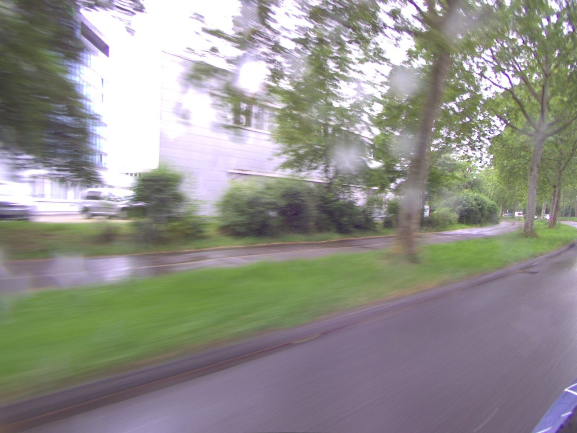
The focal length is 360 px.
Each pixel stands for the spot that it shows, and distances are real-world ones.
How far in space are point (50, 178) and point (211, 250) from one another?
5376 millimetres

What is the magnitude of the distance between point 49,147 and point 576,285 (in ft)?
47.9

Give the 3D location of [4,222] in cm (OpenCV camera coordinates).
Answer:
(-908, 17, 1147)

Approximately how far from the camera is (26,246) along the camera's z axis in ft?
33.6

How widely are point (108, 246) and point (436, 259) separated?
9582 mm

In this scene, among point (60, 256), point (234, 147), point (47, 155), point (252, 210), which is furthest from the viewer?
point (234, 147)

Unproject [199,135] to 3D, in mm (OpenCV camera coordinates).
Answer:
(-5448, -4827, 22027)

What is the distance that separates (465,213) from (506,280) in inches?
1127

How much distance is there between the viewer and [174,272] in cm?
748

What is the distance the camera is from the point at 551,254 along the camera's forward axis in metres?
13.3

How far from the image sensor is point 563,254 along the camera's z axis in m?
14.3

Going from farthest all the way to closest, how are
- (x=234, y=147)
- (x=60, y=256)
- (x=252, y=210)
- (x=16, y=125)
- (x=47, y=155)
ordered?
(x=234, y=147) > (x=252, y=210) > (x=47, y=155) > (x=60, y=256) > (x=16, y=125)

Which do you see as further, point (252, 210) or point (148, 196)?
point (252, 210)

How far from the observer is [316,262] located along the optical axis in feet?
28.9

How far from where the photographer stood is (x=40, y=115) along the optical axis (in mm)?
10286

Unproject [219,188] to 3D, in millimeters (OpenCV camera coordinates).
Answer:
(-4453, -1723, 23042)

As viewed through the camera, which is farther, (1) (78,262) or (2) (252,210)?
(2) (252,210)

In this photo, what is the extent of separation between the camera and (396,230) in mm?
9630

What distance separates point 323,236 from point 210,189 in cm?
916

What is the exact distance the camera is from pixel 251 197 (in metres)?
15.5

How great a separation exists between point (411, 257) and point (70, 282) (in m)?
7.99

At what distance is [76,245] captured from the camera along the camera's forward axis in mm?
10727
